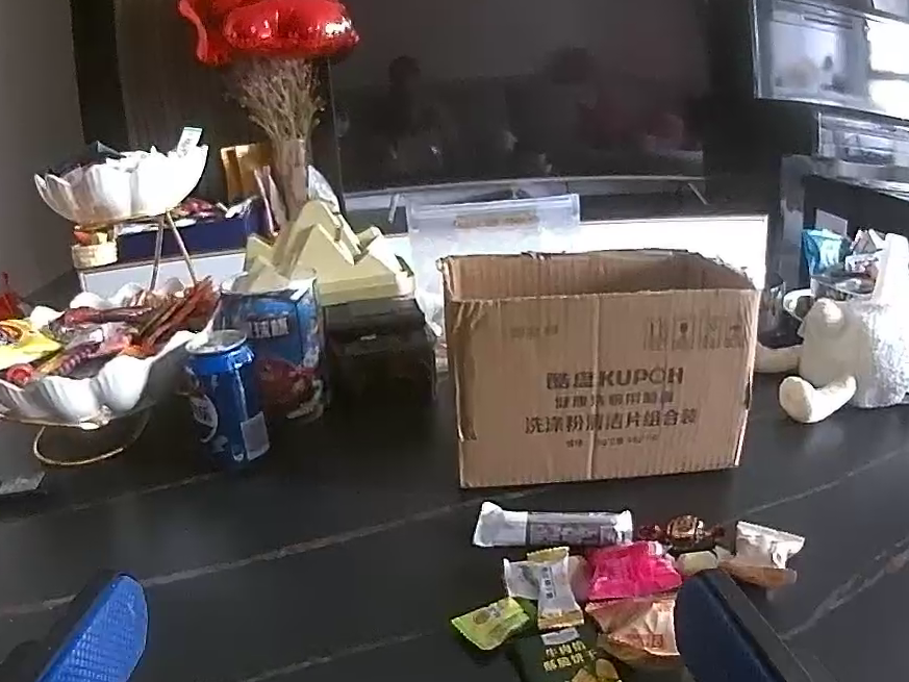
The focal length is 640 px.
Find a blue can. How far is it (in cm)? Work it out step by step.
Location: (223, 395)
Edges: (190, 405), (259, 392)
Size in pixels = sqrt((259 - 190)^2 + (405 - 392)^2) = 70 px
Actual size ≈ 6.0 cm
Depth = focal length * actual size / size in pixels = 640 * 6.0 / 70 = 54.9 cm
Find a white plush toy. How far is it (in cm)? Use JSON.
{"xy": [900, 344], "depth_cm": 50.5}
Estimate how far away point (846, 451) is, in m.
0.479
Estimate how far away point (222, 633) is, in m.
0.369
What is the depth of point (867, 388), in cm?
52.2
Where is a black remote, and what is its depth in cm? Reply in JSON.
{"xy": [3, 489], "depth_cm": 51.2}
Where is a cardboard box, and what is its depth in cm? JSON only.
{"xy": [587, 362], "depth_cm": 43.4}
